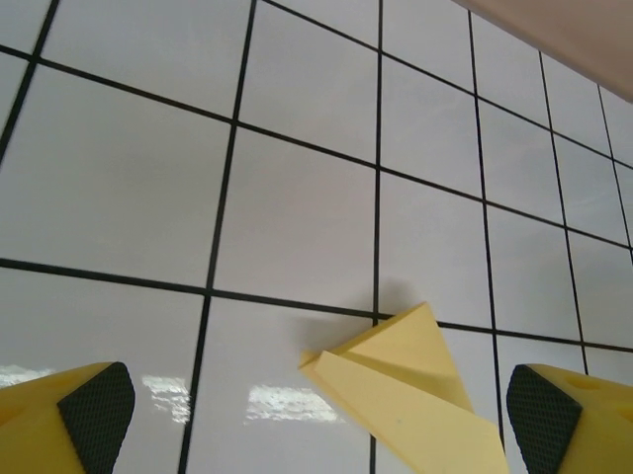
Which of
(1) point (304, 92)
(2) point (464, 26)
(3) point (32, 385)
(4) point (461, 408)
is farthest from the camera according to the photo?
(2) point (464, 26)

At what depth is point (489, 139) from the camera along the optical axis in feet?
1.075

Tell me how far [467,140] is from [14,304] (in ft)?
1.020

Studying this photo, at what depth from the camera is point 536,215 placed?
32.9cm

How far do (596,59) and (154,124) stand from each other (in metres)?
0.492

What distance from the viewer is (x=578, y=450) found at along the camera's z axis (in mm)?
70

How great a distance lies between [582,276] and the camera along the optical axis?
1.102ft

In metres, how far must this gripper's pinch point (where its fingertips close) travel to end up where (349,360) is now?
0.106

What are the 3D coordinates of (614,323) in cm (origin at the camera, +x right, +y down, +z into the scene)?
(26.2, 7.4, 33.9)

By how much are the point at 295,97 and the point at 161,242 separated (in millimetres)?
127

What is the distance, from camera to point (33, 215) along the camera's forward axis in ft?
0.563

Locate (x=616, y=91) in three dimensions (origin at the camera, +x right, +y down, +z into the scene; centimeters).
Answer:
(36.6, -18.0, 46.9)

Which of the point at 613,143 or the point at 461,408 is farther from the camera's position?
the point at 613,143

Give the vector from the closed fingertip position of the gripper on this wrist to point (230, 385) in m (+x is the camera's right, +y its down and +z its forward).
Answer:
(-0.042, 0.037, 0.095)

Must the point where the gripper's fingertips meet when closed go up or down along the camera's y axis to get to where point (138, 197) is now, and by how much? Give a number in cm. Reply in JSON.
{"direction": "up", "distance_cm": 5.5}

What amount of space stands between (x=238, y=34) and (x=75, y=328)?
193 millimetres

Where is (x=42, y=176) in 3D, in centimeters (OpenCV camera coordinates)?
(-12.5, -2.9, 17.7)

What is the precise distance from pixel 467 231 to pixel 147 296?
220 millimetres

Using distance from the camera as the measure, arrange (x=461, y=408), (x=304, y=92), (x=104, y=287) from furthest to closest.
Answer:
(x=304, y=92) > (x=461, y=408) > (x=104, y=287)

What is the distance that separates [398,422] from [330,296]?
0.074 meters

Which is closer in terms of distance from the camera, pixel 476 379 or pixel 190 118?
pixel 190 118

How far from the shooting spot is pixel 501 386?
0.264 metres

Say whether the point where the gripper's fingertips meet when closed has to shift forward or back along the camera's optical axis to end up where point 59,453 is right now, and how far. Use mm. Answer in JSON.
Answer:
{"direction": "back", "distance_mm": 24}

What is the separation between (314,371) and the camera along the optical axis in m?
0.192

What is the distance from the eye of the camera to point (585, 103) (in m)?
0.419

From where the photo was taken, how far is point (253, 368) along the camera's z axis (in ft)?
0.641

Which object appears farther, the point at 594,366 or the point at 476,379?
the point at 594,366
